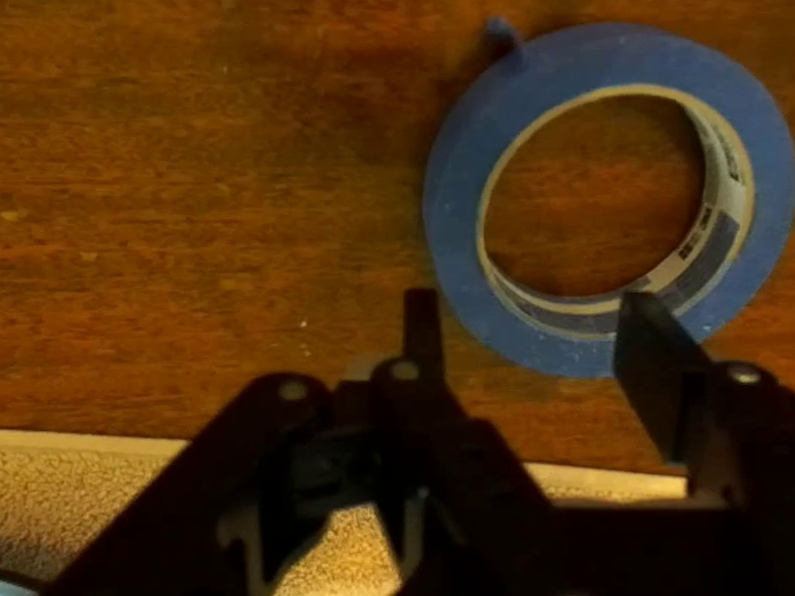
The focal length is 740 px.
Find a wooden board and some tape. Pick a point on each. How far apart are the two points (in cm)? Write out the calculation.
Wooden board: at (98, 94), depth ≈ 21.3 cm
Tape: at (594, 62), depth ≈ 19.8 cm
Gap in the image plane ≈ 13.9 cm
Depth gap = 21.3 - 19.8 = 1.5 cm
Distance = √(gap in the image plane² + depth gap²) = √(13.9² + 1.5²) = 14.0 cm
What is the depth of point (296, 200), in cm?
23.2
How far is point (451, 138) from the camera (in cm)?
21.0
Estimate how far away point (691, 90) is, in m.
0.203
